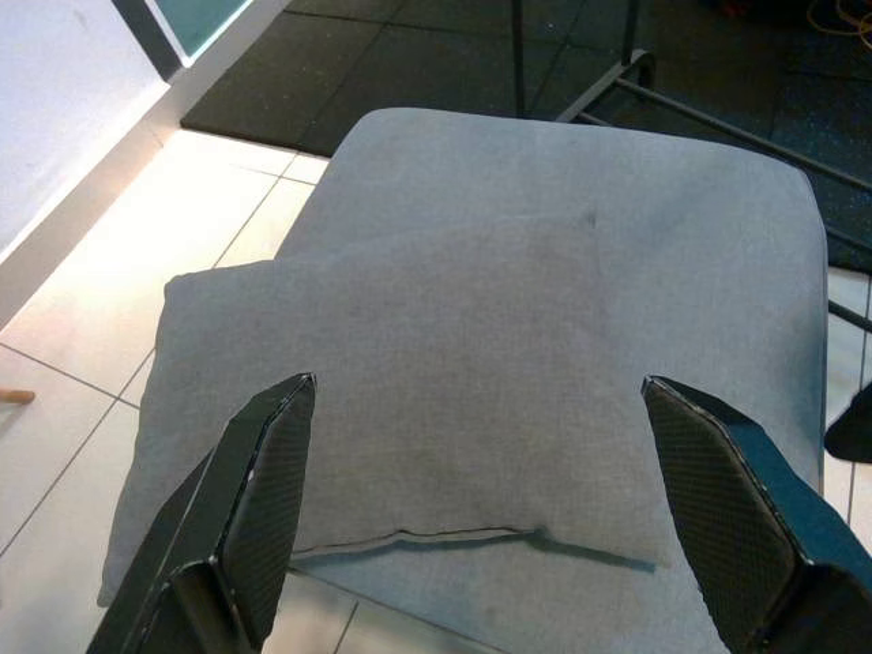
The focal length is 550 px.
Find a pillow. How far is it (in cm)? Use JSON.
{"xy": [470, 421], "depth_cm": 32.5}
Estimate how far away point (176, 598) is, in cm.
6.6
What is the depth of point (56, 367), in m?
1.00
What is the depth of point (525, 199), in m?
0.56
